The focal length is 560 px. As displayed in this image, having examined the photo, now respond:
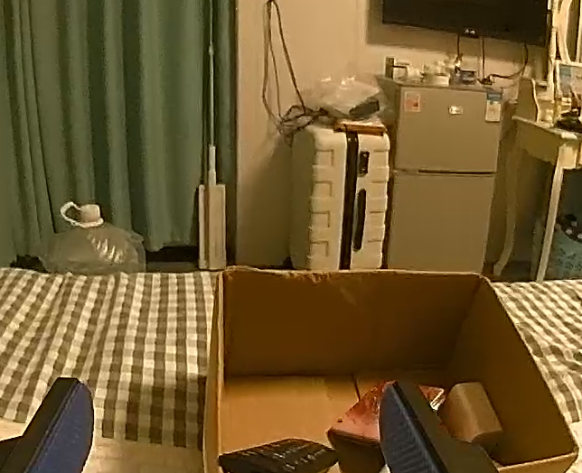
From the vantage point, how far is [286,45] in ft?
6.81

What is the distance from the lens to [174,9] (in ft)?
6.66

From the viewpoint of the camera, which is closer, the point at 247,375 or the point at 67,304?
the point at 247,375

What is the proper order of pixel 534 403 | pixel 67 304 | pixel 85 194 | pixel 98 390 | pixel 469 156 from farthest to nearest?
pixel 85 194 → pixel 469 156 → pixel 67 304 → pixel 98 390 → pixel 534 403

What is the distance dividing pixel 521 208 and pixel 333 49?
1033 millimetres

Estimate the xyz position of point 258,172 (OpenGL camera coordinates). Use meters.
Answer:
(-0.132, 0.258, -2.243)

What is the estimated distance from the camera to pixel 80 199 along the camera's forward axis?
2221 millimetres

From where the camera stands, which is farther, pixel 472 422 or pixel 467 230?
pixel 467 230

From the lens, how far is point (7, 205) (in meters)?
2.00

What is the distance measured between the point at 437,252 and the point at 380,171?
1.295 feet

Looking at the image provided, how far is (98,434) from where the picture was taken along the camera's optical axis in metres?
0.38

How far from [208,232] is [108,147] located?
544 millimetres

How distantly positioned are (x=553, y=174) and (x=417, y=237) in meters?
0.57

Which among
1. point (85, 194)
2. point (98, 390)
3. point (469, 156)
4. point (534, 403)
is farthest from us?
point (85, 194)

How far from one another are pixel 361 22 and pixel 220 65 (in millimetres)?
587

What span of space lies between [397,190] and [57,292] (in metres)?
1.47

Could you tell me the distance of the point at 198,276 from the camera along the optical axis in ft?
1.98

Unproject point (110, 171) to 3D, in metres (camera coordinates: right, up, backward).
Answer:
(-0.736, 0.268, -2.187)

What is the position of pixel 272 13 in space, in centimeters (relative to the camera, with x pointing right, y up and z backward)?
(-5.8, 86.2, -203.3)

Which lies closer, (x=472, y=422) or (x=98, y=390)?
(x=472, y=422)

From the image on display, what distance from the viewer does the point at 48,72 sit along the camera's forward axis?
6.614 ft

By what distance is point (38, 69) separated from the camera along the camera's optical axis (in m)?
2.00

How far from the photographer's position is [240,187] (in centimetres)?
226.1
